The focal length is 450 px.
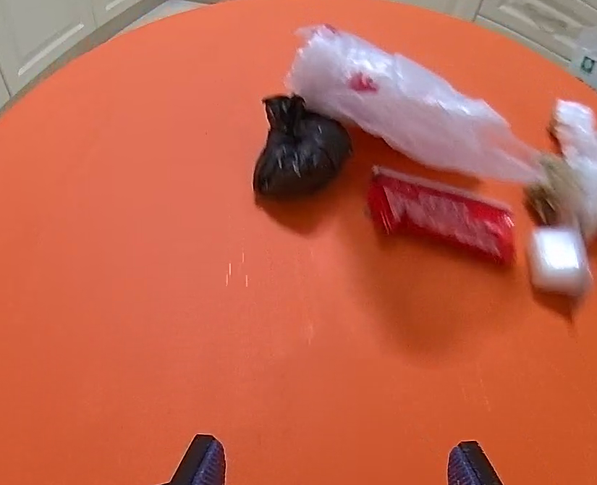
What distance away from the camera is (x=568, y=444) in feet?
0.68

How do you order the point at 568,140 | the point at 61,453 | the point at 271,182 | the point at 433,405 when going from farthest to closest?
the point at 568,140 → the point at 271,182 → the point at 433,405 → the point at 61,453

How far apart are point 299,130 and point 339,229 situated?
63 millimetres

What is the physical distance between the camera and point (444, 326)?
0.795 feet

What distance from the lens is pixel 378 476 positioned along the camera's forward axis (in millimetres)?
195

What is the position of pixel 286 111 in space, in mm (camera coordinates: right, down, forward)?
(-8, -77, 261)

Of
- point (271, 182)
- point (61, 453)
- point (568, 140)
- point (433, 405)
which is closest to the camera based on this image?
point (61, 453)

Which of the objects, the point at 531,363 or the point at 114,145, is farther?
the point at 114,145

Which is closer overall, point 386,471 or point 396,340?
point 386,471

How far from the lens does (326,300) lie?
24.5cm

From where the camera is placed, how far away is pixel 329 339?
9.17 inches

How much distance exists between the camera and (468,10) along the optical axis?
1365 millimetres

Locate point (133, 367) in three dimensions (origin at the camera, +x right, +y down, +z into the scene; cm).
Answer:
(-8.5, 6.0, 21.6)

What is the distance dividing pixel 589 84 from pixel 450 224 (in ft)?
4.50

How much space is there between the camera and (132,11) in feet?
5.52

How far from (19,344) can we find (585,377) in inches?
13.09

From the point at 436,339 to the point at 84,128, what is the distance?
281 mm

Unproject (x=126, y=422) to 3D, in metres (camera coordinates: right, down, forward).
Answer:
(-0.085, 0.084, 0.200)

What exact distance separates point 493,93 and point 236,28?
236mm

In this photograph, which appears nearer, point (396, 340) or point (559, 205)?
point (396, 340)

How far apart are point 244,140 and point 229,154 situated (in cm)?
1.7

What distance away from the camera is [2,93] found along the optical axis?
1287 millimetres

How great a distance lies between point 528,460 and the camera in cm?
20.3
